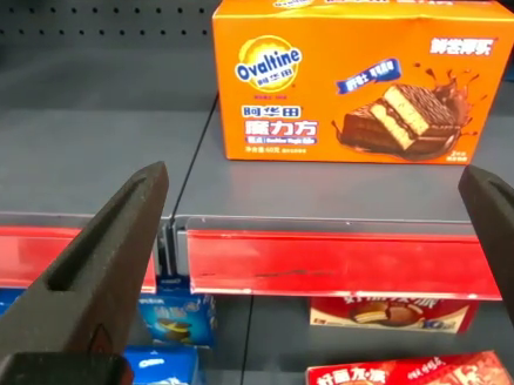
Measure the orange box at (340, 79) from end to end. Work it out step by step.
True span ~ 17.6 cm
Endpoints: (219, 78), (499, 82)
Span in pixels = sqrt((499 - 219)**2 + (82 - 78)**2) = 280 px
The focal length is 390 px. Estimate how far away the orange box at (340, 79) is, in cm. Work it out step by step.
Distance from the camera = focal length * true span / span in pixels = 390 * 17.6 / 280 = 24.5 cm
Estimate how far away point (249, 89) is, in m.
0.240
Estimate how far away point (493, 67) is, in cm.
23.7
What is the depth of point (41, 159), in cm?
28.4
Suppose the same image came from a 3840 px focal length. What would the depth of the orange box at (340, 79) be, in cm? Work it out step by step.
Distance from the camera = focal length * true span / span in pixels = 3840 * 17.6 / 280 = 241.4 cm
